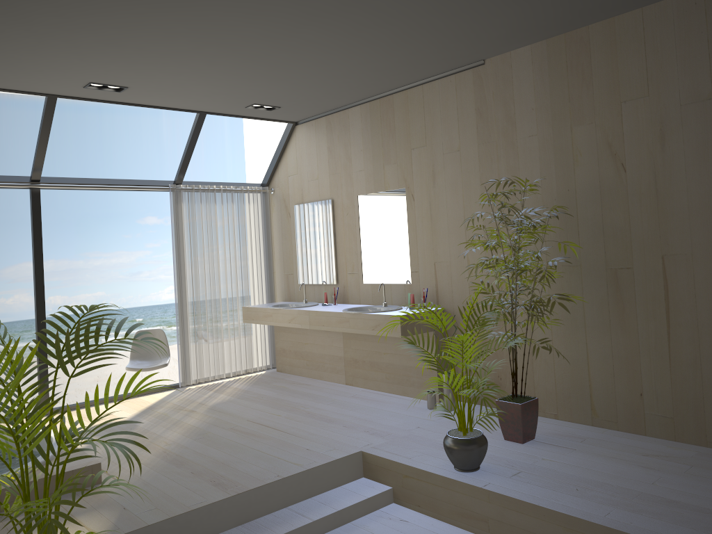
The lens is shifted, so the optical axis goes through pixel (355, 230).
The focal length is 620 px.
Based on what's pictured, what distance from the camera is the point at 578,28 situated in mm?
4269

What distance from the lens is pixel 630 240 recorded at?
4.03 meters

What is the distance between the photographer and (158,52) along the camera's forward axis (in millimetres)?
4240

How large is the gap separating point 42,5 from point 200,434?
3.10 m

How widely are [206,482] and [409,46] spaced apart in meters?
3.19

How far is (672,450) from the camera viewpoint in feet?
12.1

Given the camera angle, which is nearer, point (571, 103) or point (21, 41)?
point (21, 41)

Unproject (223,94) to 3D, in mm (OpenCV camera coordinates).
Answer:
(-1171, -1195, 5444)

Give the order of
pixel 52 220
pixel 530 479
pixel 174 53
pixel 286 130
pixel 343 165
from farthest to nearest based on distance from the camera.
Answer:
1. pixel 52 220
2. pixel 286 130
3. pixel 343 165
4. pixel 174 53
5. pixel 530 479

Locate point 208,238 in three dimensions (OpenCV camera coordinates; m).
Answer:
(-1.57, 0.09, 6.56)

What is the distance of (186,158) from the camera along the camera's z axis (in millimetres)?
6323

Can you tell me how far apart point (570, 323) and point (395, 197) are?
1977mm

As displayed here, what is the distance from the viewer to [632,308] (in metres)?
4.04

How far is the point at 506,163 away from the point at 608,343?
1.51 m

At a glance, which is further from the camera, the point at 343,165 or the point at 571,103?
the point at 343,165

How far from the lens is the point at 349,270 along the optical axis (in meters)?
6.16

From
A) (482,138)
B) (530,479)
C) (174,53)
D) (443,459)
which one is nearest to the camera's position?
(530,479)

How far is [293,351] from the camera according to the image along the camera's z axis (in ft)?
21.9

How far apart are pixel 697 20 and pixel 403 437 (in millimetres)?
3246

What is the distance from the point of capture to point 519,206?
15.3 ft

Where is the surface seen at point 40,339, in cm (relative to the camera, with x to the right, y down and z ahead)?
(-284, 99, 554)

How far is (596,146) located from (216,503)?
3.27 meters

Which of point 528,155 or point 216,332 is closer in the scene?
point 528,155
